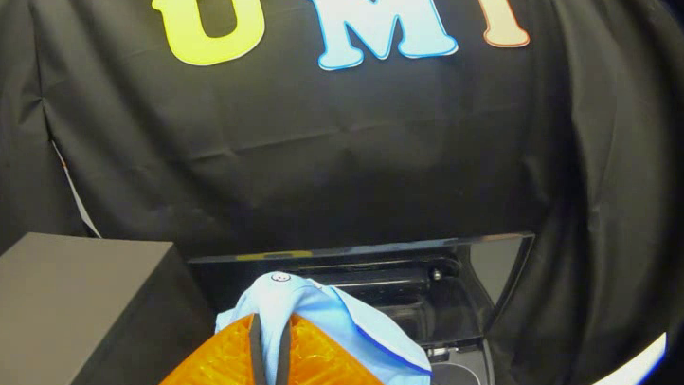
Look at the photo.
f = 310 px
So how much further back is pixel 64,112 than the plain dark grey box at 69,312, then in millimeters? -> Approx. 495 mm.
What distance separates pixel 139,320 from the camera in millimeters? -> Approx. 247 mm.
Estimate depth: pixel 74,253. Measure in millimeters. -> Approx. 292 mm.
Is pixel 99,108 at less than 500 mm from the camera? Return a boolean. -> False
